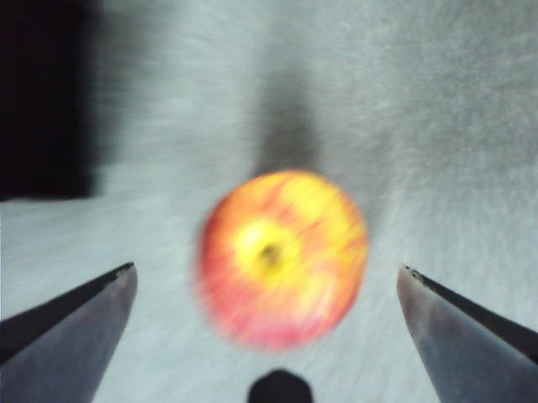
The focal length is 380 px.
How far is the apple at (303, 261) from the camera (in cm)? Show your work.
Actual size ≈ 6.7 cm
Endpoints: (200, 250), (364, 269)
Size in the image = √((364 - 200)² + (269 - 250)²) = 165 px
Depth = focal length × actual size / size in the image = 380 × 6.7 / 165 = 15.4 cm
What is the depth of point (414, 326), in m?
0.122
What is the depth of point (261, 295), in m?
0.144
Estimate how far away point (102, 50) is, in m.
0.225
